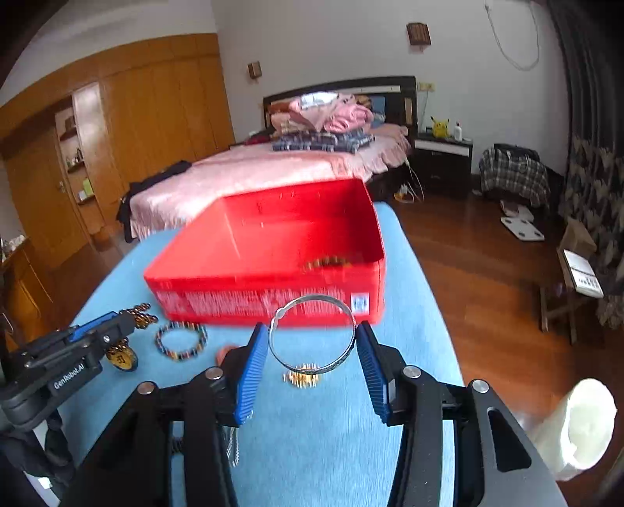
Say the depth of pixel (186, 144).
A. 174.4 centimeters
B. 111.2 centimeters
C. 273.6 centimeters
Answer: C
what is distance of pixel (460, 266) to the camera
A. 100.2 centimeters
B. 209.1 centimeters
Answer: A
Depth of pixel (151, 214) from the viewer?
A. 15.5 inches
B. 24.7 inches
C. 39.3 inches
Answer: C
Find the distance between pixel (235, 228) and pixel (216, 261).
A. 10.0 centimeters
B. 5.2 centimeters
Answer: A
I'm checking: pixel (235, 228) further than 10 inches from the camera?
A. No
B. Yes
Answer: B
